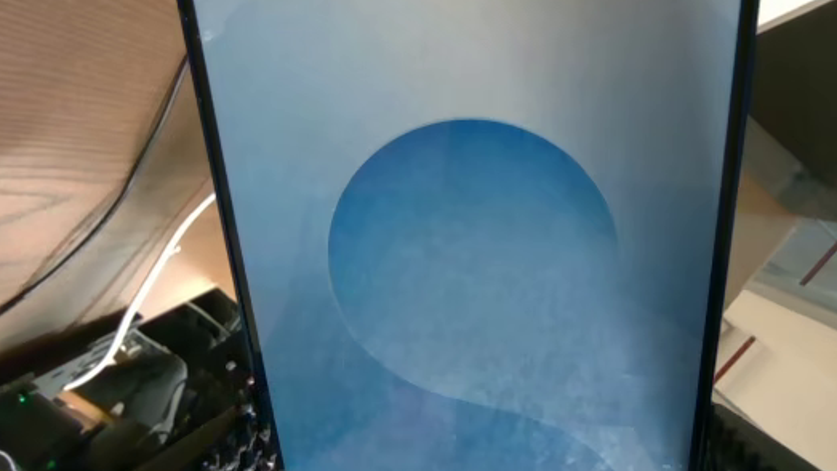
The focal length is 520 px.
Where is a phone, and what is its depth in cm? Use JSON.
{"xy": [472, 109], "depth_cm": 7.4}
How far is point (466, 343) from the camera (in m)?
0.084
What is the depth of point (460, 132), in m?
0.075
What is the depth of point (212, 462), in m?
0.074
